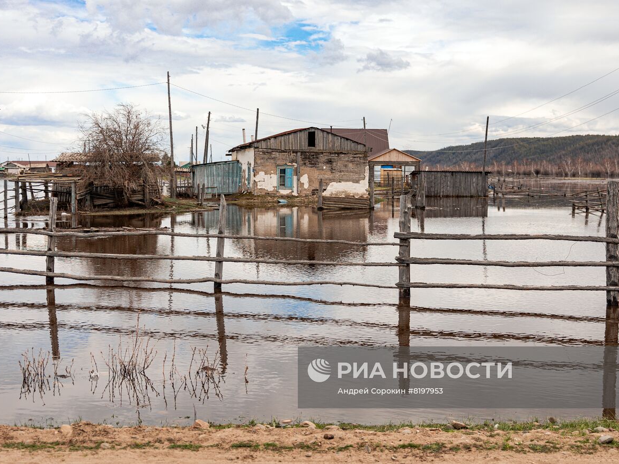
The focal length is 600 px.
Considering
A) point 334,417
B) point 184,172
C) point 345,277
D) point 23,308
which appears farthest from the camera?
point 184,172

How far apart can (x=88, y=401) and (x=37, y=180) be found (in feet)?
84.8

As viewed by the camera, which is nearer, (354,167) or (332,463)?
(332,463)

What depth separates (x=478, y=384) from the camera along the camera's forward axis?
22.5 ft

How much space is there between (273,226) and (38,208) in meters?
14.4

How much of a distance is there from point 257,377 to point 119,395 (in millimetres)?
1540

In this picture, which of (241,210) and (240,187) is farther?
(240,187)

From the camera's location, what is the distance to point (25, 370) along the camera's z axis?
671 centimetres

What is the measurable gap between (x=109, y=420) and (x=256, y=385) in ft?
5.34

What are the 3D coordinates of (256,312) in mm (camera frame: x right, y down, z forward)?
(-891, 1365, 10063)

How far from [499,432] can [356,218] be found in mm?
24212

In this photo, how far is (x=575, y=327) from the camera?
367 inches

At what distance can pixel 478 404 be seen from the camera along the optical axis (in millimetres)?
6247

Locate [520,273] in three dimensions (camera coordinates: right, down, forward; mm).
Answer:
(4887, 963, 13919)

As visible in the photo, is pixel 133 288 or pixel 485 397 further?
pixel 133 288

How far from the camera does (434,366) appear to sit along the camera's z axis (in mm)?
7407

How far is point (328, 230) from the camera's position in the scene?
76.5ft

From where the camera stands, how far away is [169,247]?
58.0ft

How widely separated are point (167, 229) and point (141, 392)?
16.3 m

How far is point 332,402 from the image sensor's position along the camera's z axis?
246 inches

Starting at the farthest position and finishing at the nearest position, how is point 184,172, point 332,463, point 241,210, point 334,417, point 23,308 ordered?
point 184,172 → point 241,210 → point 23,308 → point 334,417 → point 332,463

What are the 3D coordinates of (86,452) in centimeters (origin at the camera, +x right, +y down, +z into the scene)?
(-176, 174, 468)

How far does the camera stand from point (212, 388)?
651 cm
